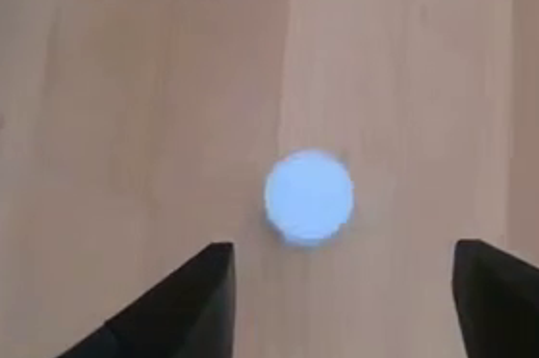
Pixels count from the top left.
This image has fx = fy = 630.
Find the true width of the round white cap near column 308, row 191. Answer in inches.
1.0 inches

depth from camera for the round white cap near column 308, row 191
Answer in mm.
186 millimetres

